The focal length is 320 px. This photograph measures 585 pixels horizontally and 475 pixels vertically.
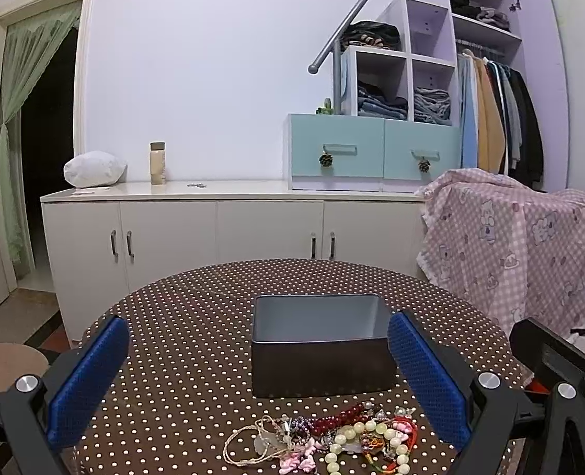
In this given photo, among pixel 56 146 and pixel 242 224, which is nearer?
pixel 242 224

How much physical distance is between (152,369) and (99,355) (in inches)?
10.39

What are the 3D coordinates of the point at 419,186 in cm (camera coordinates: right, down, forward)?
(52.4, -20.2, 124.7)

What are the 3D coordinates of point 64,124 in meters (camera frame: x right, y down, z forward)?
(-1.532, -0.766, 1.692)

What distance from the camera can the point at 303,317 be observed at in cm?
36.2

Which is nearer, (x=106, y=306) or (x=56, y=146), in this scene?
(x=106, y=306)

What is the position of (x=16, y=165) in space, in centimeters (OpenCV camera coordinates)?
(-204.9, -52.8, 172.6)

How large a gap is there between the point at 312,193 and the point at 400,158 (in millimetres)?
403

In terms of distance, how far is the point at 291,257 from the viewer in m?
1.18

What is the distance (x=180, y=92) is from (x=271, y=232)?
86.7 cm

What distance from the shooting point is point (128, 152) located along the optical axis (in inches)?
57.41

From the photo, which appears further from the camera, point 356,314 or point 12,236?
point 12,236

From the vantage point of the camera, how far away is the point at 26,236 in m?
1.82

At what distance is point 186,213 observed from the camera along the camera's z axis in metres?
1.10

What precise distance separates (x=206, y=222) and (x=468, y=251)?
0.93m

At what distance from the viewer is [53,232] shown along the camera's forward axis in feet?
3.48

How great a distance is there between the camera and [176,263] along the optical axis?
1.15 m

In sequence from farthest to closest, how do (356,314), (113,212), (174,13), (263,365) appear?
(174,13) → (113,212) → (356,314) → (263,365)

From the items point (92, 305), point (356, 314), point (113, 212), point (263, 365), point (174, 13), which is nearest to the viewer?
point (263, 365)

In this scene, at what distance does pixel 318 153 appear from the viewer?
3.882 ft

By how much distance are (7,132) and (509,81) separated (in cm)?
304.2

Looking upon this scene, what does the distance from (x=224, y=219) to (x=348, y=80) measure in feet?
2.38

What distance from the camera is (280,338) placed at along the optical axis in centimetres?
36.8
